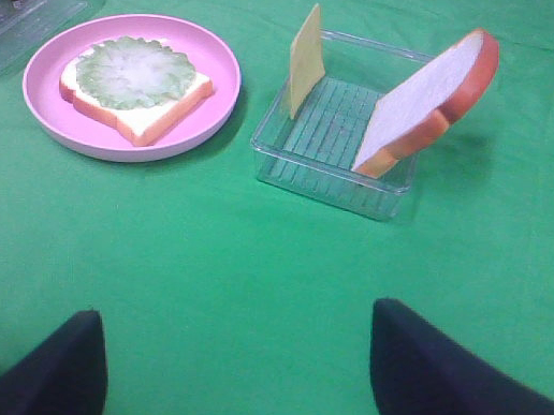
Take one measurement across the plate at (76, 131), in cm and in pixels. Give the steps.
Real size: about 20.1 cm
Edge pixels: (23, 87), (239, 87)
Apparent size = 239 - 23 = 216 px
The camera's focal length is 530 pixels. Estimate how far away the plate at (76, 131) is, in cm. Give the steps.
Distance from the camera = focal length * real size / apparent size = 530 * 20.1 / 216 = 49.3 cm
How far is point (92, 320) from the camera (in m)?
0.109
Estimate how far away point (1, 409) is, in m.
0.078
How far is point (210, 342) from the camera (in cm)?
37.5
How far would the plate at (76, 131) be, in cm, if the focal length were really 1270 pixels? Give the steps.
Distance from the camera = focal length * real size / apparent size = 1270 * 20.1 / 216 = 118.2 cm
